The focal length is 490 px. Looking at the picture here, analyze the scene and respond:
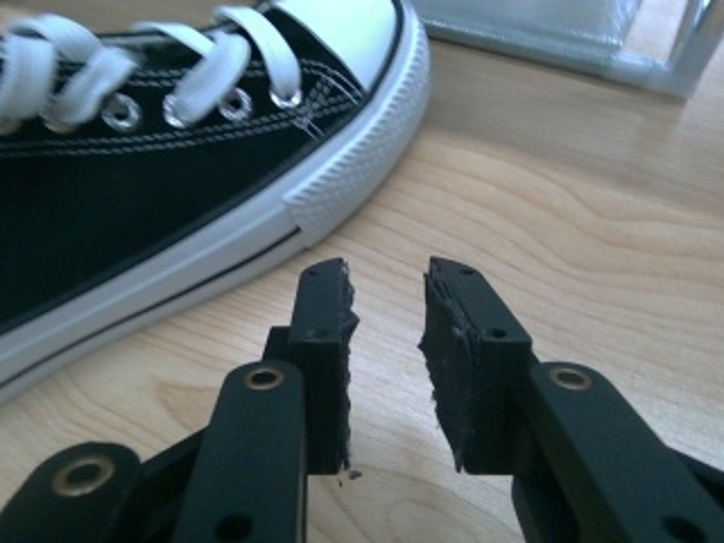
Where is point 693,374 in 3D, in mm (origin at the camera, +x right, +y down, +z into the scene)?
(95, 30, 144)

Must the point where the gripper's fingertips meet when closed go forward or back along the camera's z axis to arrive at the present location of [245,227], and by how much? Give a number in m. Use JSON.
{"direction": "forward", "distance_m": 0.036}

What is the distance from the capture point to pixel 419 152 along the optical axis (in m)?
0.199

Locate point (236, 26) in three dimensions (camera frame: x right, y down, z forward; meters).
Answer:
(-0.040, -0.079, 0.156)

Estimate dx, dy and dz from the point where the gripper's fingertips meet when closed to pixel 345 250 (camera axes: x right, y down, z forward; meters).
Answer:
(-0.011, -0.014, 0.063)

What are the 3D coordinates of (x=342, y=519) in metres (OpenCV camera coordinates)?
(-0.005, 0.065, 0.128)

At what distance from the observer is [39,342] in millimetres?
136

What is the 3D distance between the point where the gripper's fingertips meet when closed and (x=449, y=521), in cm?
6.2

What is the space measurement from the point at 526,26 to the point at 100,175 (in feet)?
0.682

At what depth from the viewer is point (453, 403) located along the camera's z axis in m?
0.085

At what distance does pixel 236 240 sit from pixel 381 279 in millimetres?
50

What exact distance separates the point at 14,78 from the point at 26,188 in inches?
1.12

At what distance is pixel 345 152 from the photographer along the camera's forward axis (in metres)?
0.157

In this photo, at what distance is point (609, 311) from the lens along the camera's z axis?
157 millimetres

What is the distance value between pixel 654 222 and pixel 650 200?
10mm

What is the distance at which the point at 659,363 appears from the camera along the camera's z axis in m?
0.147

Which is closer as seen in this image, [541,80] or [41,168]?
[41,168]

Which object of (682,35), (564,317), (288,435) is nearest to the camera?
(288,435)

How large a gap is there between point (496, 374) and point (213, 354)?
0.106m

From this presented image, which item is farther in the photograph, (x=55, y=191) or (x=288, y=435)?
(x=55, y=191)

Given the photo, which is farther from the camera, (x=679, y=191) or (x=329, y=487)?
(x=679, y=191)

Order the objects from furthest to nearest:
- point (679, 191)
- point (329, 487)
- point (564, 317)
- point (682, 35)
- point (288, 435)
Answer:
point (682, 35), point (679, 191), point (564, 317), point (329, 487), point (288, 435)

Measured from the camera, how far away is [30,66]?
0.108m

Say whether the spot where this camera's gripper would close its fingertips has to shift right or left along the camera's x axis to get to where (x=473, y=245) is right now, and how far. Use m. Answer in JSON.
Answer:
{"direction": "right", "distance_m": 0.034}

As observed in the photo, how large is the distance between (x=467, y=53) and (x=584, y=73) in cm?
5.3

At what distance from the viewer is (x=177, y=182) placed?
0.141 metres

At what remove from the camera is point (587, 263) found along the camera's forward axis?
167 millimetres
